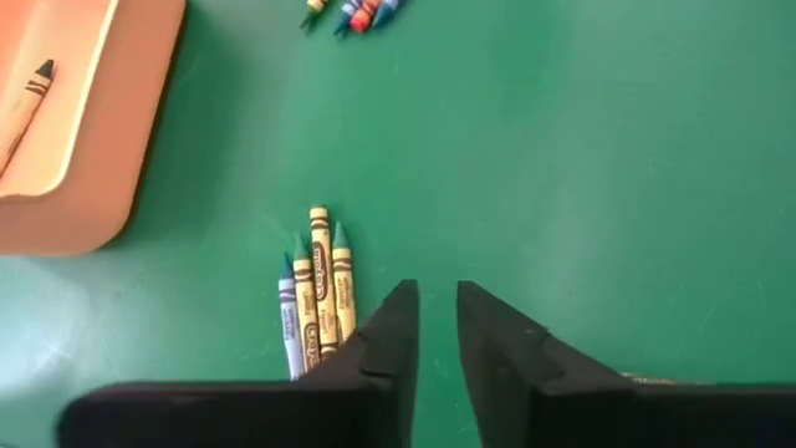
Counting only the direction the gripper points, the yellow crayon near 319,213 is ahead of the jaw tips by 9.2 centimetres.
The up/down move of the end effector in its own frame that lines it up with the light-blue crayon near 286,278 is 3.5 centimetres down.
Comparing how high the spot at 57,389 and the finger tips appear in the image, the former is lower.
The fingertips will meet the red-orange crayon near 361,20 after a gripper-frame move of 3.2 centimetres left, 8.7 centimetres up and 14.6 centimetres forward.
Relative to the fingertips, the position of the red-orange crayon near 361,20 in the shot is higher.
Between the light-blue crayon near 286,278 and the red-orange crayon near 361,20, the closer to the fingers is the light-blue crayon.
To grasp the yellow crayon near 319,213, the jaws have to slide left.
